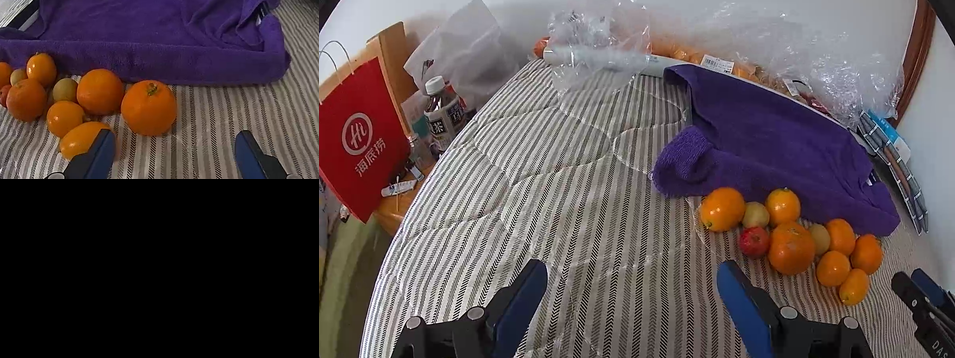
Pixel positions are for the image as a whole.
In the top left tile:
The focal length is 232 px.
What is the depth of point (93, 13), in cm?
30.4
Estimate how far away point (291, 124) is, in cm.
18.3
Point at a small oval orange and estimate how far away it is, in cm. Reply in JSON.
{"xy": [82, 139], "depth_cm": 14.6}
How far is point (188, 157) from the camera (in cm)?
16.4
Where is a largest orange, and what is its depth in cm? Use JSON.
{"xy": [147, 107], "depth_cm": 16.4}
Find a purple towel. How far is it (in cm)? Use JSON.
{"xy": [147, 22], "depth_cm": 28.4}
